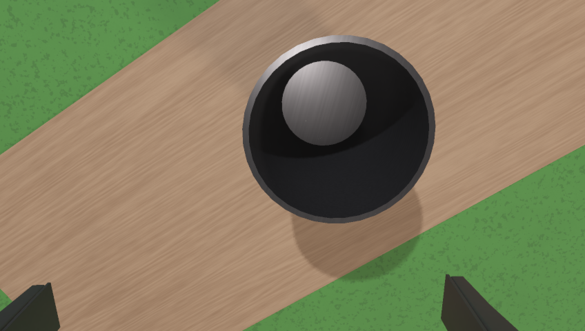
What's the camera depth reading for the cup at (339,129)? around 29.1 centimetres
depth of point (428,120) around 19.6 centimetres
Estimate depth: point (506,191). around 31.0 centimetres
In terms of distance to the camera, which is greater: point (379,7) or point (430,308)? point (430,308)
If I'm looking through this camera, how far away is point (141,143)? around 29.8 centimetres
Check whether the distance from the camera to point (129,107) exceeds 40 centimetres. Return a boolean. false
